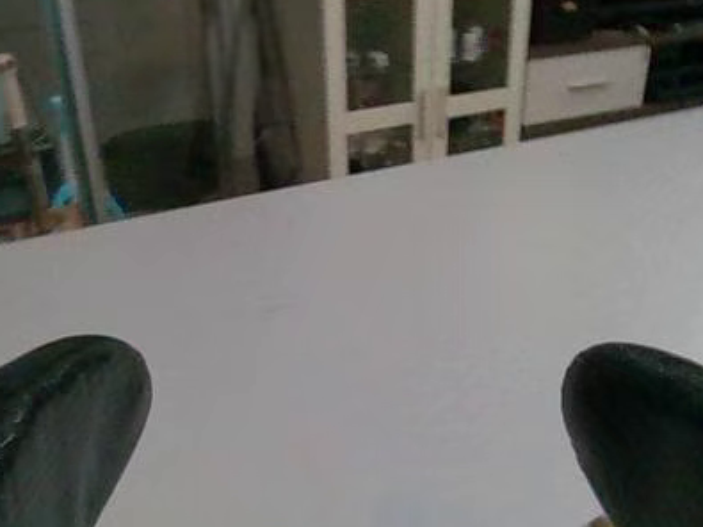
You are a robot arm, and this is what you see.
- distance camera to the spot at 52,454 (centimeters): 7.3
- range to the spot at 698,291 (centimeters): 45.0
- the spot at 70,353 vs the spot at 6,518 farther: spot at 70,353
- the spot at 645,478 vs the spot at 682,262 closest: spot at 645,478
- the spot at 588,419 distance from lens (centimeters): 10.0
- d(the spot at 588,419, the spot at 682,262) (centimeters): 42.7
